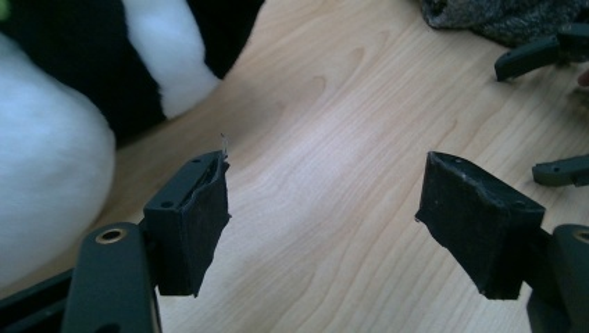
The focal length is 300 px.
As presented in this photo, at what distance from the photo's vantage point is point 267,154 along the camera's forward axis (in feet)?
0.63

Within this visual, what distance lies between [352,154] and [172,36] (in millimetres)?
125

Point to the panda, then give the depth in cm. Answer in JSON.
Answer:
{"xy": [56, 154], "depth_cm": 10.3}

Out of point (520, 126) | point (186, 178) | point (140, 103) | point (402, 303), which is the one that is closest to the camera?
point (186, 178)

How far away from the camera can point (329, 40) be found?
9.87 inches

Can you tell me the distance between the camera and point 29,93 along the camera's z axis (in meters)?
0.10

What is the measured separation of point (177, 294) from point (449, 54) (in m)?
0.28

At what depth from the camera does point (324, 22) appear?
0.856ft

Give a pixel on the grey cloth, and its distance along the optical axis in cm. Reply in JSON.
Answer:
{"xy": [502, 18], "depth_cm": 26.0}

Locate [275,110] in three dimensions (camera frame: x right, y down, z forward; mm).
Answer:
(-13, -39, 210)

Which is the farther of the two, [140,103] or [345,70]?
[345,70]

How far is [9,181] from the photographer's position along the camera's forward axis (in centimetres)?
9.3

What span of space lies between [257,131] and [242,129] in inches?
0.40

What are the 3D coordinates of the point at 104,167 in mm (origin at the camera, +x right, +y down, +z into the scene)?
(-80, 0, 126)

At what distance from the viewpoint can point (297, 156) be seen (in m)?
0.20

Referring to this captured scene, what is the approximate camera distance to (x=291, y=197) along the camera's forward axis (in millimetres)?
181

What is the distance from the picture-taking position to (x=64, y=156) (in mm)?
106

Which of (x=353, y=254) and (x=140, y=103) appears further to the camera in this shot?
(x=353, y=254)
